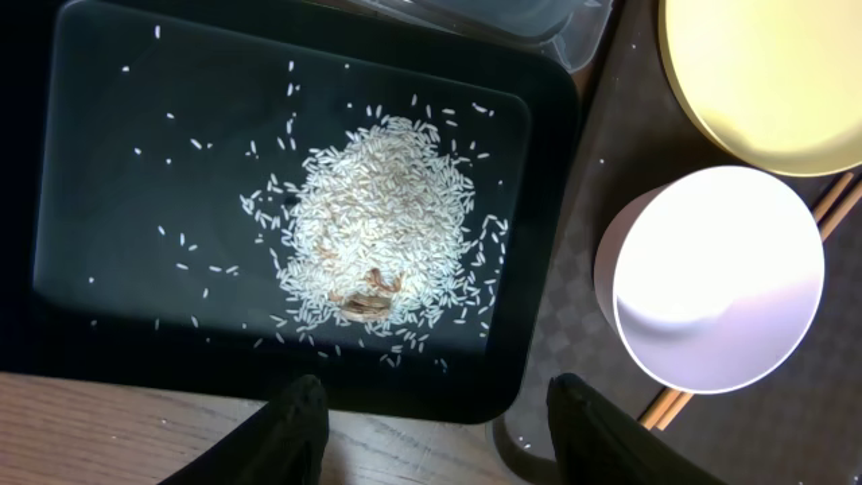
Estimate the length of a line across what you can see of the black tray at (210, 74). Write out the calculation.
Physical span: about 27.1 cm
Edge pixels: (16, 171), (554, 232)
Span in pixels = sqrt((554 - 16)^2 + (232 - 171)^2) = 541 px
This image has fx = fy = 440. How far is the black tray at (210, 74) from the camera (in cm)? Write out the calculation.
Distance from the camera = focal length * physical span / span in pixels = 440 * 27.1 / 541 = 22.0 cm
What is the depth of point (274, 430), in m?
0.07
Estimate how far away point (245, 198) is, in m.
0.23
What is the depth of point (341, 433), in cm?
25.7
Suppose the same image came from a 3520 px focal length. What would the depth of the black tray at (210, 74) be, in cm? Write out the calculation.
Distance from the camera = focal length * physical span / span in pixels = 3520 * 27.1 / 541 = 176.3 cm
